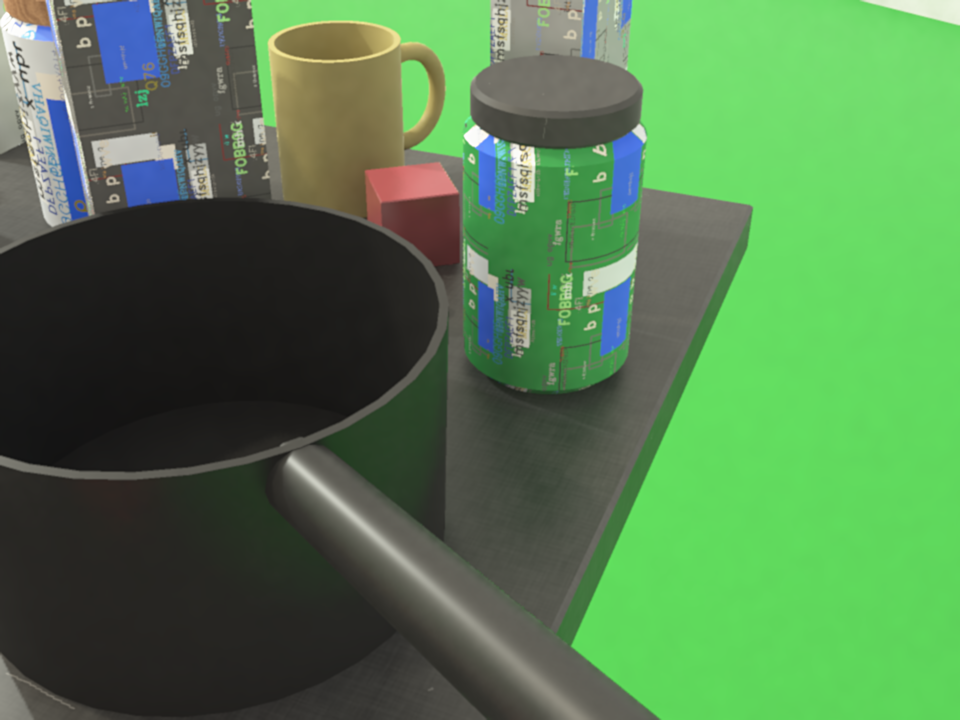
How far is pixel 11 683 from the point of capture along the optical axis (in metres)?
0.362

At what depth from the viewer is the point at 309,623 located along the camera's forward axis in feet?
1.134

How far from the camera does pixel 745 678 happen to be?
1.394 metres

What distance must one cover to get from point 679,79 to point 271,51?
8.904ft

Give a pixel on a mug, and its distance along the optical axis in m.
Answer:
[344,108], 0.602 m

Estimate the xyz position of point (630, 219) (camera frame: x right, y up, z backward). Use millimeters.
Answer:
(60, 56, -462)

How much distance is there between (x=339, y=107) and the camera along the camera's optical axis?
1.972ft

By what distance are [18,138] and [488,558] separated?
0.474 metres

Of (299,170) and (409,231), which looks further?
(299,170)

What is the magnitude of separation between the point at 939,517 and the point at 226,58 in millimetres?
1472

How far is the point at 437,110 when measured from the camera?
675mm

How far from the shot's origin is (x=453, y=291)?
0.570 meters

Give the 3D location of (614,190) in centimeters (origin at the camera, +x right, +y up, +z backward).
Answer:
(5.2, 6.6, -44.5)

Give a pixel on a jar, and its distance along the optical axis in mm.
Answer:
[551,220], 444 mm

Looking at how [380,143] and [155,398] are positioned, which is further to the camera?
[380,143]

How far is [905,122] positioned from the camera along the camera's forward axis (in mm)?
2906

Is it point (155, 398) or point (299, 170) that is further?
point (299, 170)

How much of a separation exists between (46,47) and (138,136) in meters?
0.166

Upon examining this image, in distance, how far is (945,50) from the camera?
338.2 centimetres
